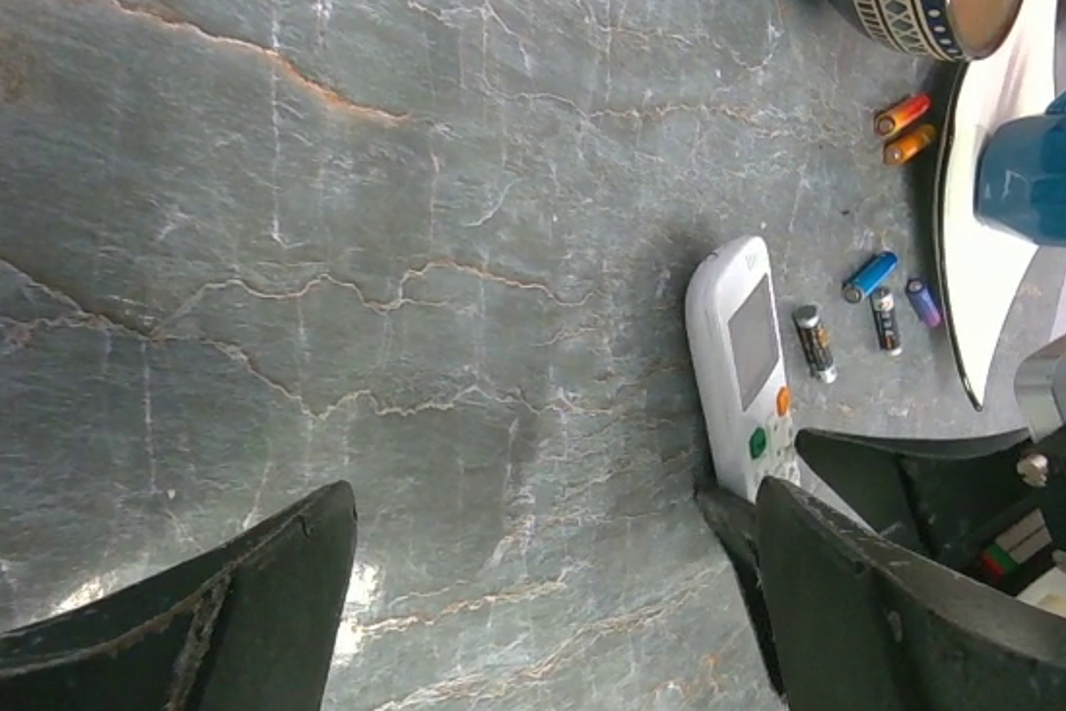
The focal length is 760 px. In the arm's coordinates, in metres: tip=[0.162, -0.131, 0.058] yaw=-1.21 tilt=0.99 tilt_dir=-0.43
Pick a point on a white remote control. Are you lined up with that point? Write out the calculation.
White remote control: pixel (732, 315)
Going straight down, the gripper lands at: (389, 449)
Gap right in the picture ≈ 0.120 m
Gap up in the picture ≈ 0.023 m
Picture right, in the arm's axes = (cos(yaw), sin(yaw)) = (cos(-1.21), sin(-1.21)) = (0.353, -0.936)
Picture up, in the arm's axes = (-sin(yaw), cos(yaw)) = (0.936, 0.353)
Move = gap right × picture right + gap up × picture up = 0.120 × (0.353, -0.936) + 0.023 × (0.936, 0.353) = (0.064, -0.104) m
New position = tip + move = (0.162, -0.131) + (0.064, -0.104) = (0.226, -0.235) m
Length of the move = √(0.064² + (-0.104)²) = 0.122 m
Lined up (within 0.02 m)? 0.122 ≥ 0.02, so no
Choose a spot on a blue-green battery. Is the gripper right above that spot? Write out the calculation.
Blue-green battery: pixel (884, 263)
Going straight down, the gripper lands at: (389, 449)
Gap right in the picture ≈ 0.280 m
Gap up in the picture ≈ 0.032 m
Picture right, in the arm's axes = (cos(yaw), sin(yaw)) = (cos(-1.21), sin(-1.21)) = (0.353, -0.936)
Picture up, in the arm's axes = (-sin(yaw), cos(yaw)) = (0.936, 0.353)
Move = gap right × picture right + gap up × picture up = 0.280 × (0.353, -0.936) + 0.032 × (0.936, 0.353) = (0.129, -0.251) m
New position = tip + move = (0.162, -0.131) + (0.129, -0.251) = (0.291, -0.382) m
Length of the move = √(0.129² + (-0.251)²) = 0.282 m
Lined up (within 0.02 m)? 0.282 ≥ 0.02, so no
